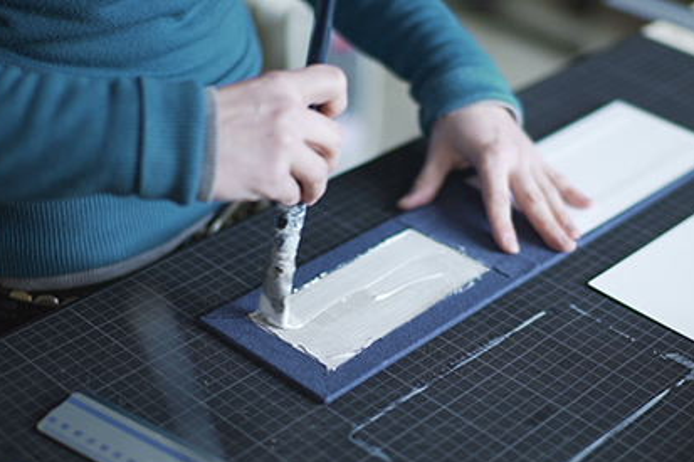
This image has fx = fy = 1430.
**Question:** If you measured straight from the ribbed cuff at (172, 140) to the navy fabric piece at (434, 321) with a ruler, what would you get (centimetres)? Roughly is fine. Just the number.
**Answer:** 28

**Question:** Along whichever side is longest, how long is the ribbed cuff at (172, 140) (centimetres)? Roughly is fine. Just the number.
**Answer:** 9

